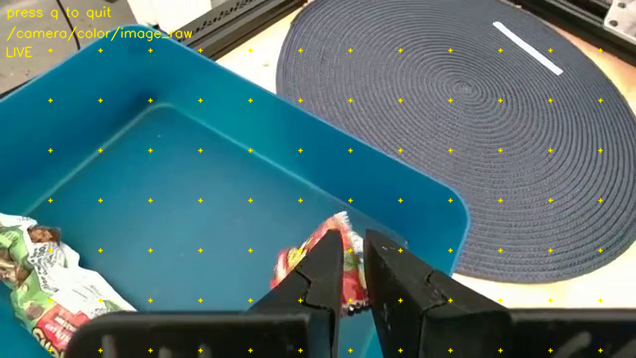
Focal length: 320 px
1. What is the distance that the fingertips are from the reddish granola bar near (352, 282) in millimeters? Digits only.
17
